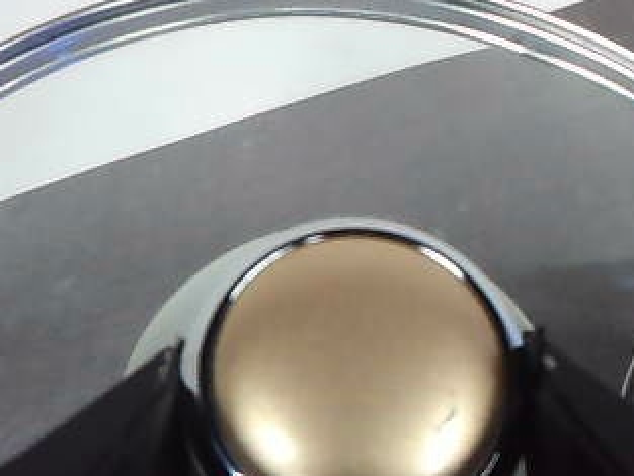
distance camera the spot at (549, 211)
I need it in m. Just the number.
0.700
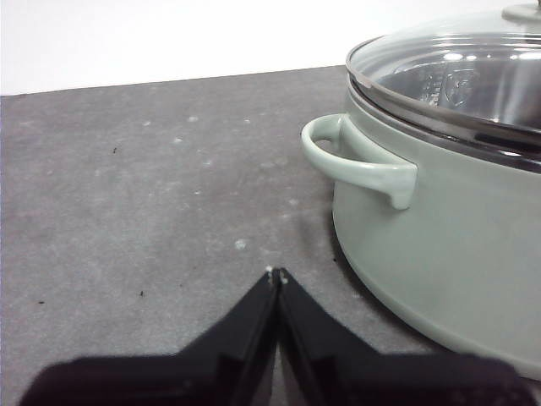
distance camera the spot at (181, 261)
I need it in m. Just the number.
0.308
